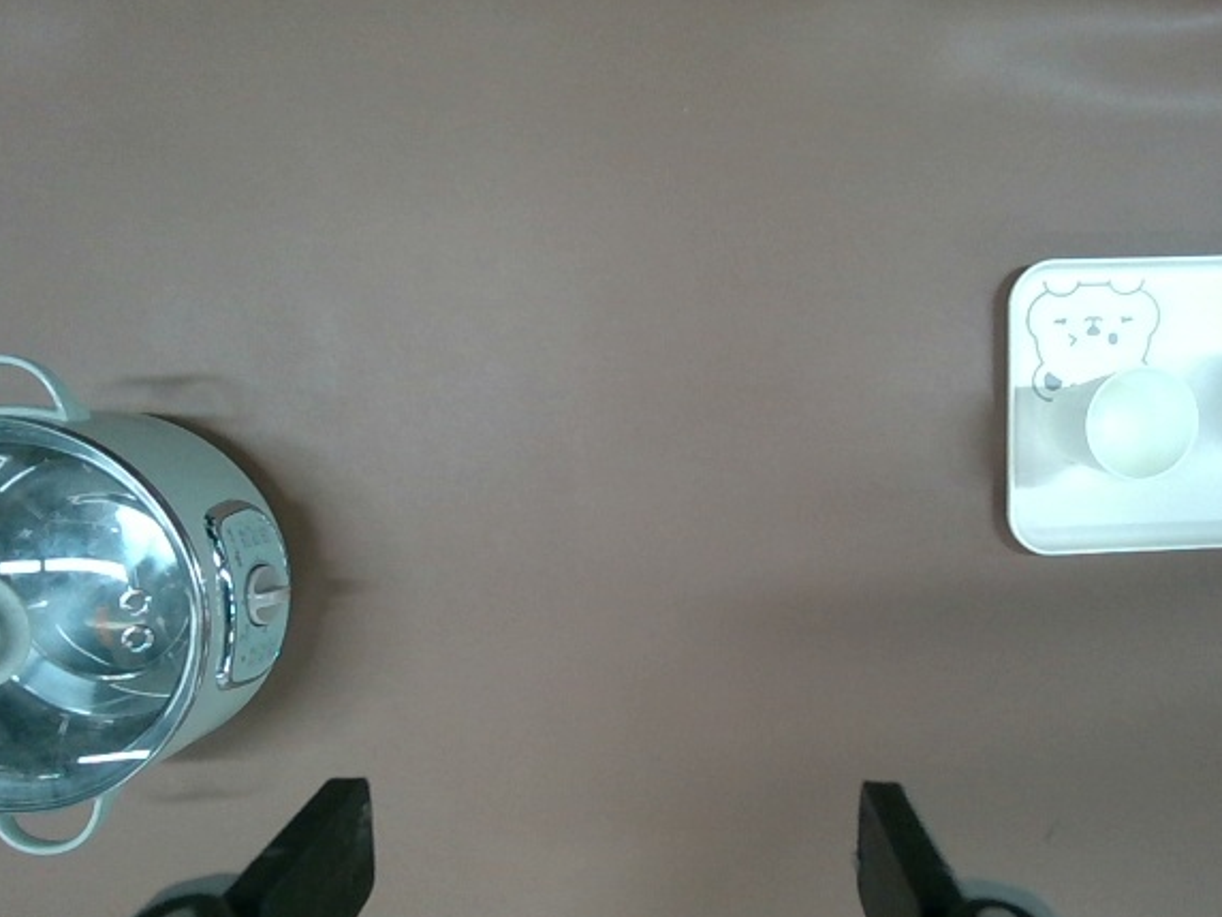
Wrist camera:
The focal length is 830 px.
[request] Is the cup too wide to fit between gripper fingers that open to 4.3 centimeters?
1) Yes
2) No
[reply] 1
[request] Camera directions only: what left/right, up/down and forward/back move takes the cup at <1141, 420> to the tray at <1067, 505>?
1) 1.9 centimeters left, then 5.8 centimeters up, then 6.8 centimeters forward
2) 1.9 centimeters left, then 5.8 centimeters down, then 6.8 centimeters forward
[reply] 2
